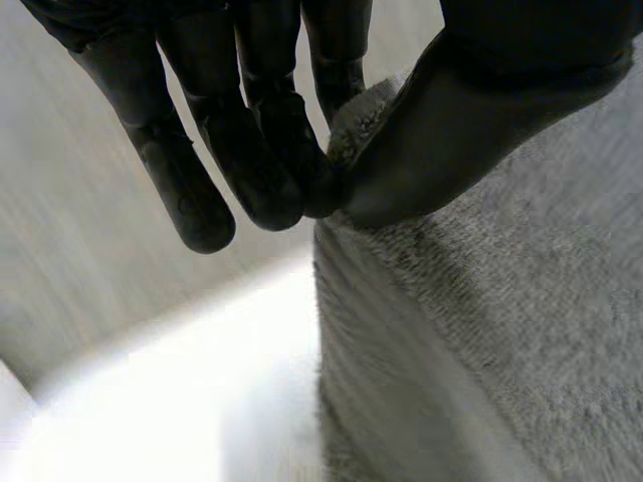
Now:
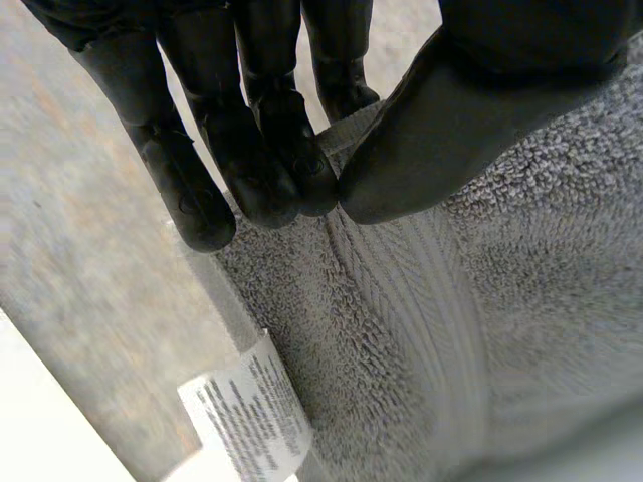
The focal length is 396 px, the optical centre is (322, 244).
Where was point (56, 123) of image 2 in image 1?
out of view
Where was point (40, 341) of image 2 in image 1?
out of view
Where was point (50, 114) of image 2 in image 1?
out of view
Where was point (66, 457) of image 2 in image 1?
out of view
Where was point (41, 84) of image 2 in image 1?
out of view
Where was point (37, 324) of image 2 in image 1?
out of view
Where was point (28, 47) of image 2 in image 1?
out of view
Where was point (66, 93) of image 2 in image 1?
out of view
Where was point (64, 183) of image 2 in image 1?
out of view
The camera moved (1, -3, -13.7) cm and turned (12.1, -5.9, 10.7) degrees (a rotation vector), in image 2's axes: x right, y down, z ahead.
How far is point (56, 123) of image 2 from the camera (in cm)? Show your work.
Same point in image 1: out of view, so can't triangulate
Estimated depth ≈ 60.2 cm
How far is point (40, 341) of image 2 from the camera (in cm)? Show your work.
Same point in image 1: out of view, so can't triangulate
Estimated depth ≈ 59.9 cm
